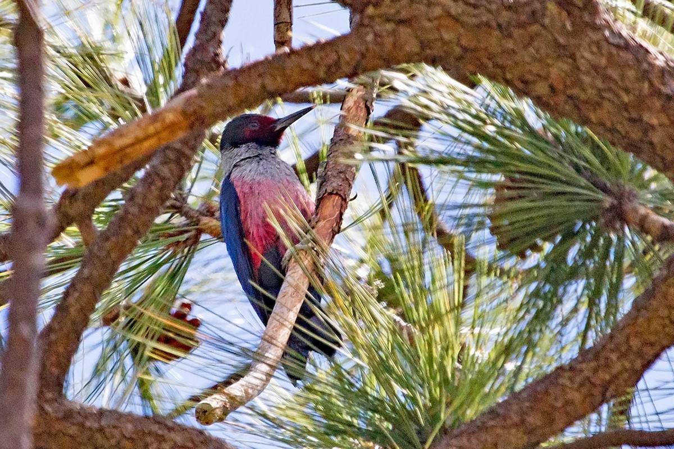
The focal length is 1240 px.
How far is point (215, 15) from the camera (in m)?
0.862
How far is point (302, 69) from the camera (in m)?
0.622
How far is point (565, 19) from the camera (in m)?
0.621
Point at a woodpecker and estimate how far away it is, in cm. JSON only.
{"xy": [256, 232], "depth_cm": 125.3}
